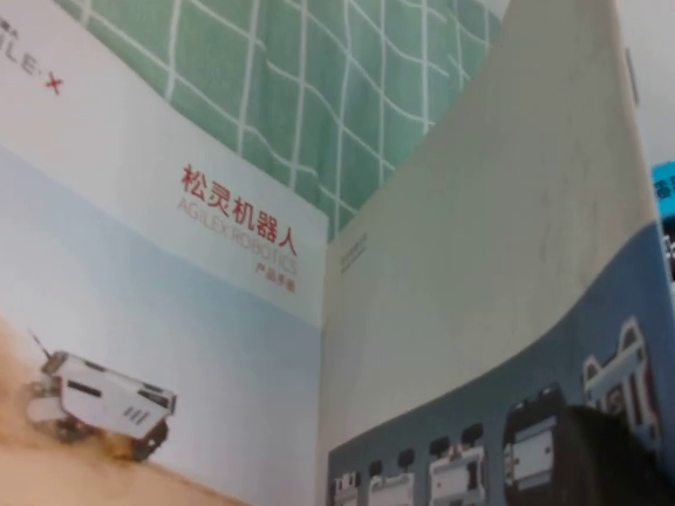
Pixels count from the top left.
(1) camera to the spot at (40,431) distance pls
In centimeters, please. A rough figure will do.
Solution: I'd estimate 22 centimeters.
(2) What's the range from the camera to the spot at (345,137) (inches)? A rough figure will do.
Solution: Somewhere near 18 inches.
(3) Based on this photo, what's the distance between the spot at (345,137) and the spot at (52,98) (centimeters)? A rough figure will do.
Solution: They're about 23 centimeters apart.
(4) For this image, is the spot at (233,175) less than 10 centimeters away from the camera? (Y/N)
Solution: N
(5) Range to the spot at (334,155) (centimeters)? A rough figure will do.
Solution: Close to 44 centimeters.
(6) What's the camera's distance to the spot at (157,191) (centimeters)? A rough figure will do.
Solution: Roughly 29 centimeters.
